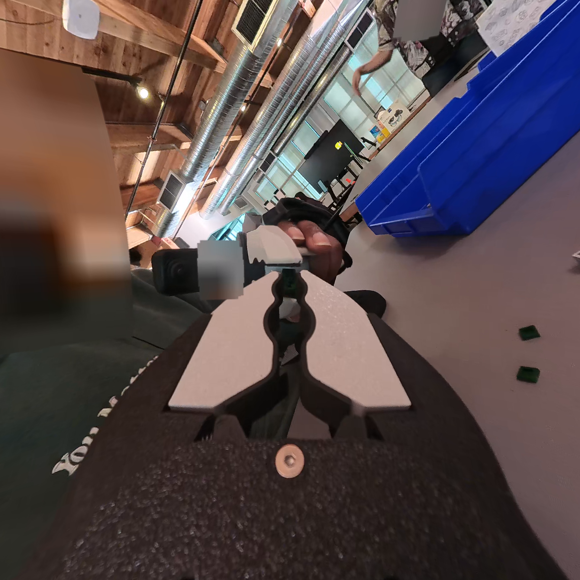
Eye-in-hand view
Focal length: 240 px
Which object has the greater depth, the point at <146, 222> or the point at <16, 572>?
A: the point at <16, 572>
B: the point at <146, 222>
B: the point at <146, 222>
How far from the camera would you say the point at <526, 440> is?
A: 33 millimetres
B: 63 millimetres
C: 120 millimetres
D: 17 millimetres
C: 120 millimetres
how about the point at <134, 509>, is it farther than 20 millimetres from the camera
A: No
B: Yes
B: Yes
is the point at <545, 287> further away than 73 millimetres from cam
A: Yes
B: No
A: Yes
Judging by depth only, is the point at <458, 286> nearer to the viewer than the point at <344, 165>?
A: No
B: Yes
B: Yes
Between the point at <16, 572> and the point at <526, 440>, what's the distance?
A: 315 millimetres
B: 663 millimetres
A: 315 millimetres
